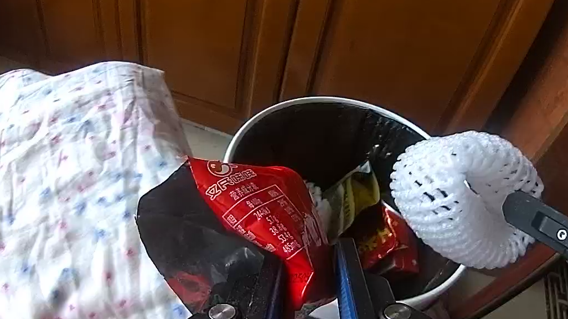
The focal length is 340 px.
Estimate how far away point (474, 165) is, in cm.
16.0
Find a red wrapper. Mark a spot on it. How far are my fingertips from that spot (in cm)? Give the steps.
Where the fingertips would meet: at (307, 252), depth ≈ 13.1 cm
Red wrapper: at (263, 204), depth ≈ 10.5 cm
Ahead = object depth - fingertip depth = 10.5 - 13.1 = -2.6 cm
Right of the fingertips ≈ -1.3 cm
Down from the fingertips ≈ -2.2 cm
Total distance = √(ahead² + right² + down²) = √((-2.6)² + (-1.3)² + (-2.2)²) = 3.6 cm
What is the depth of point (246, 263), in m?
0.097
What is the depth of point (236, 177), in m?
0.108
